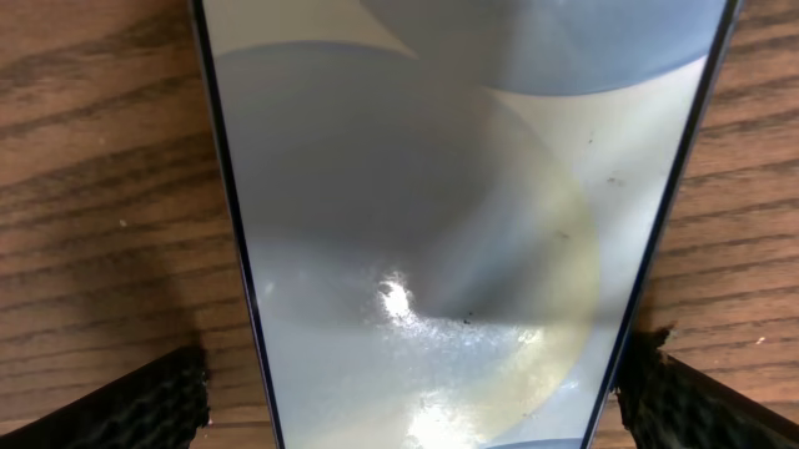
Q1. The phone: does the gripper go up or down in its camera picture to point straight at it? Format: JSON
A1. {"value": "up"}

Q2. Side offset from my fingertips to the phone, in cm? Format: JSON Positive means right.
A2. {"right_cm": 1.0}

